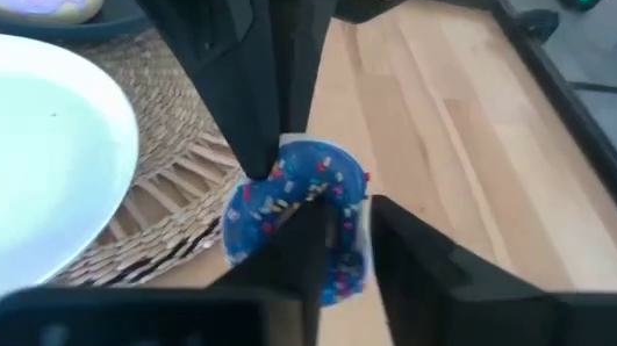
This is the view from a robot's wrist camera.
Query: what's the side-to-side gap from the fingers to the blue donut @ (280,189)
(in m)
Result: From here, 0.018 m to the left.
